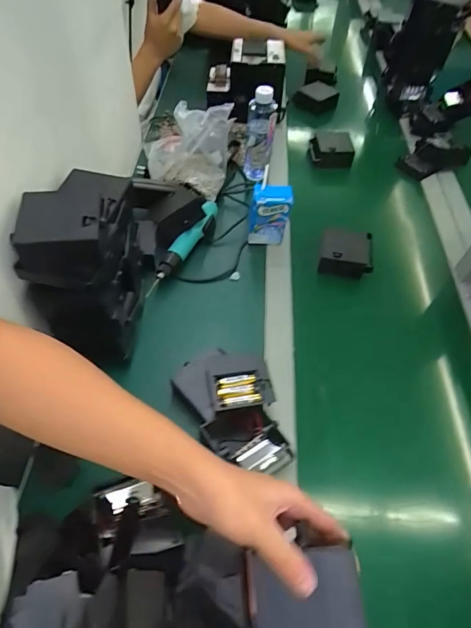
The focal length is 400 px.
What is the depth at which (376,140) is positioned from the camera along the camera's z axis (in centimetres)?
111.0

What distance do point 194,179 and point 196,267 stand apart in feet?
0.641

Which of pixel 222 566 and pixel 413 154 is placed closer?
pixel 222 566

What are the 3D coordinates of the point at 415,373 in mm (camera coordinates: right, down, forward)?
(507, 168, 1139)

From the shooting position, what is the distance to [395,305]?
105.5cm

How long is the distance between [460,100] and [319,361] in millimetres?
789

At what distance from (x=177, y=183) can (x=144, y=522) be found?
1.924 ft

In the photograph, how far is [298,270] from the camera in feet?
3.533

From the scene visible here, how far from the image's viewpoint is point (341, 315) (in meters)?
1.135

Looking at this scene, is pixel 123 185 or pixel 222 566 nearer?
pixel 222 566

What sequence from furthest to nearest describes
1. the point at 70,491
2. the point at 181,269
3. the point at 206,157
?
the point at 206,157
the point at 181,269
the point at 70,491

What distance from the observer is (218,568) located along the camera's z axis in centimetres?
43.4

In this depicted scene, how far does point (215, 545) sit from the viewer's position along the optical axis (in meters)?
0.450

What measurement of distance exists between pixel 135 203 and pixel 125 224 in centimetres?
26.5

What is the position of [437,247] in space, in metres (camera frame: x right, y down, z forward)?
(0.464, -0.153, 0.931)

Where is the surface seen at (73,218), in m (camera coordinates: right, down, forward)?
(-0.174, -0.102, 0.434)

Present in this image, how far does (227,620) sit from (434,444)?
0.977m

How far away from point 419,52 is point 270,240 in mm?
731

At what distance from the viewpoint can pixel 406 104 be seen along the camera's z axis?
1116 millimetres

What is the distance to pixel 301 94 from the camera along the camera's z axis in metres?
1.114

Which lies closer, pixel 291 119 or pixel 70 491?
pixel 70 491

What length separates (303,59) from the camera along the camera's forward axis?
1.165 metres

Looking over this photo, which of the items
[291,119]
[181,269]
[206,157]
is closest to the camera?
[181,269]
